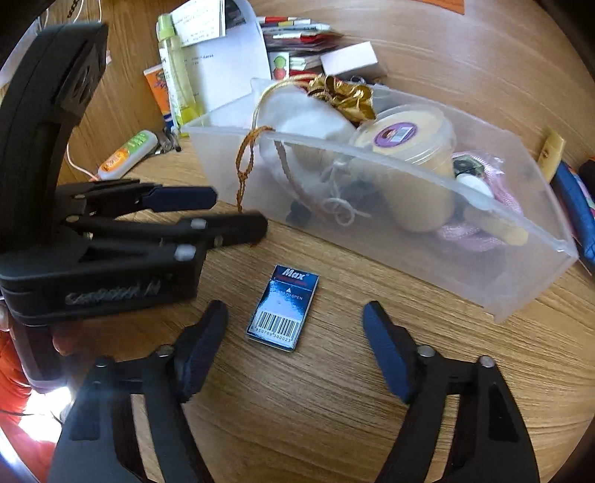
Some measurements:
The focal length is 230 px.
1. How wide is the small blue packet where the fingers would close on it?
2.7 cm
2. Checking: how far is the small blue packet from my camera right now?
12.1 cm
